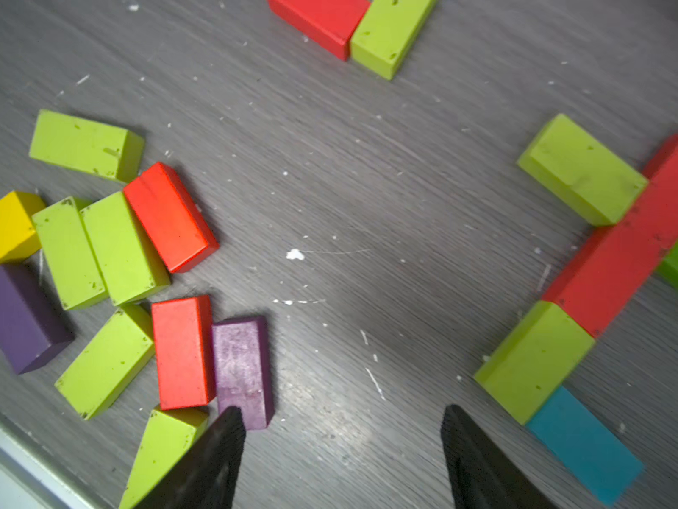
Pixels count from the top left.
In the real scene, the surface at (x=628, y=443) and the purple block at (x=242, y=365) are separated by 0.22 m, point to point.
The purple block at (x=242, y=365) has a depth from the camera of 0.16 m.
The surface at (x=628, y=443) lies at roughly 0.15 m from the camera.
Measured from the camera, the surface at (x=227, y=367) is 0.17 m away.
The estimated depth of the surface at (x=408, y=145) from the camera is 0.17 m.
